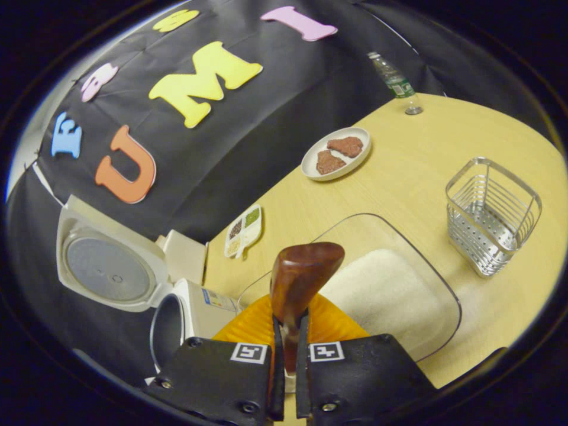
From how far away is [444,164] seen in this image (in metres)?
0.230

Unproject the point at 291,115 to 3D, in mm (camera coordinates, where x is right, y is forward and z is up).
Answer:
(24, 575, 380)

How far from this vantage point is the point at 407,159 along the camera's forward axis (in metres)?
0.301

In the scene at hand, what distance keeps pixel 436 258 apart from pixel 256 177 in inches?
24.52

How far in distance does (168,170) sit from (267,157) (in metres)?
0.387

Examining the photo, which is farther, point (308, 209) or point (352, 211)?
point (308, 209)

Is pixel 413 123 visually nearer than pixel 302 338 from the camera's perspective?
No

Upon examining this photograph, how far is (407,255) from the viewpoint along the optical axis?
208 millimetres

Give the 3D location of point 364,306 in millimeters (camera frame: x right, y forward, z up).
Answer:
(100, 194, -131)

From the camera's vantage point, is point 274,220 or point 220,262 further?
point 220,262

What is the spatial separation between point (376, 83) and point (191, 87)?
2.274ft

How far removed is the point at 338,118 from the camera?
0.592 meters

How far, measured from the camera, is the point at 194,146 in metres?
0.592

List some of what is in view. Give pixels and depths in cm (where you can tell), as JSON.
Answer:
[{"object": "white rice cooker", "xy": [185, 313]}, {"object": "dark brown wooden spoon", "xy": [299, 284], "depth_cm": 8.1}, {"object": "silver wire chopstick holder", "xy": [490, 216]}]

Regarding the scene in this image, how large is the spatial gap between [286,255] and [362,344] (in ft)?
0.197

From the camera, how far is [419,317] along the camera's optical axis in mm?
137

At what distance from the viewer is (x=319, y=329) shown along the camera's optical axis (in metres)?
0.084

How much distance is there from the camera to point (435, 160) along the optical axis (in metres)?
0.248
